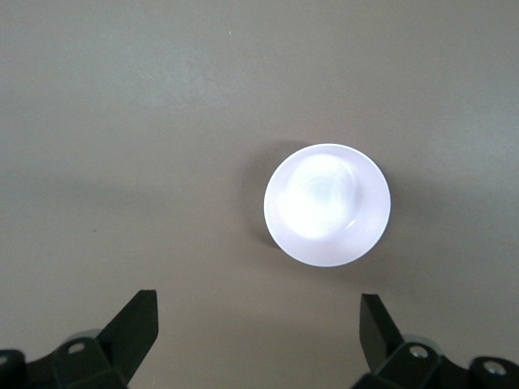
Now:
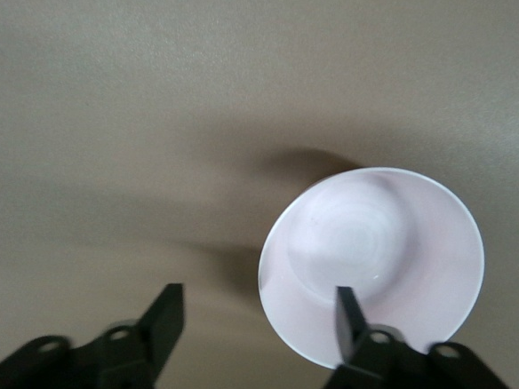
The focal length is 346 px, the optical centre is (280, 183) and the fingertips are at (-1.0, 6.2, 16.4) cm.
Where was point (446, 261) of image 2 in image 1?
[376, 203]
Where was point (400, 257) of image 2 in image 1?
[351, 203]
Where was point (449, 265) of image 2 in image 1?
[377, 204]
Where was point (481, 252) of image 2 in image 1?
[389, 199]
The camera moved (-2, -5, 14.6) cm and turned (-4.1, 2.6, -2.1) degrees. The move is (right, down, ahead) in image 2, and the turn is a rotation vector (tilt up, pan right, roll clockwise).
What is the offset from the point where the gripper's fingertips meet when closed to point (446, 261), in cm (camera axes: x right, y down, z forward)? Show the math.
In image 1: (376, 203)
Lens distortion: small
With the camera's turn undone = (376, 203) rotated by (4.1, -2.6, 2.1) degrees = (359, 181)
Shift in x = 359 - 446 = -87 px
Pixels from centre = 359 - 280 = 79 px
Depth = (focal length × move right - pixels from centre × move ahead) / shift = (346 × (-2) - 79 × 14.6) / (-87) = (-692 - 1153.4) / (-87) = -1845.4 / (-87) = 21.2 cm
Right of the camera = (x - centre x) × depth / focal length = (446 - 280) × 21.2 / 346 = 10.2 cm
Down from the camera = (y - centre y) × depth / focal length = (261 - 183) × 21.2 / 346 = 4.8 cm
Offset = (right, down, depth) - fingertips = (10.2, 4.8, 21.2) - (-1.0, 6.2, 16.4) = (11.2, -1.4, 4.8) cm
Would closing now pinch that exact spot? no
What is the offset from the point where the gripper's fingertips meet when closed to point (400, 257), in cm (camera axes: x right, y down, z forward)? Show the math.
In image 1: (351, 203)
Lens distortion: small
With the camera's turn undone = (351, 203) rotated by (4.1, -2.6, 2.1) degrees = (334, 180)
Shift in y = 180 - 257 = -77 px
Pixels from centre = 180 - 183 = -3 px
Depth = (focal length × move down - pixels from centre × move ahead) / shift = (346 × (-5) - (-3) × 14.6) / (-77) = (-1730 - (-43.8)) / (-77) = -1686.2 / (-77) = 21.9 cm
Right of the camera = (x - centre x) × depth / focal length = (400 - 280) × 21.9 / 346 = 7.6 cm
Down from the camera = (y - centre y) × depth / focal length = (257 - 183) × 21.9 / 346 = 4.7 cm
Offset = (right, down, depth) - fingertips = (7.6, 4.7, 21.9) - (-1.0, 6.2, 16.4) = (8.6, -1.5, 5.5) cm
Would closing now pinch that exact spot? no
